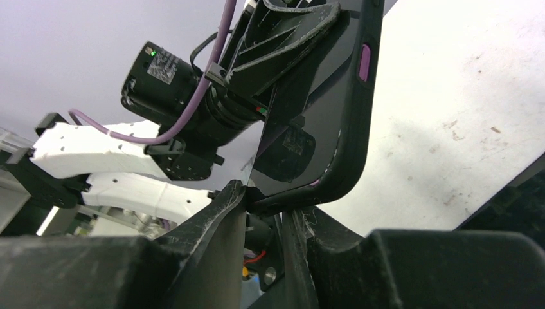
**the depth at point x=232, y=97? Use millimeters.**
198

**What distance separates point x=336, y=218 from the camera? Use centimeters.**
45.4

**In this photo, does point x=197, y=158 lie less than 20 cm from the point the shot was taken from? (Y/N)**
N

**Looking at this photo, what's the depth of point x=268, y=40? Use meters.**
0.175

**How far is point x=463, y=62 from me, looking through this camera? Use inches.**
15.6

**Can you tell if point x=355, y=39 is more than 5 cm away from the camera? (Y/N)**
Y

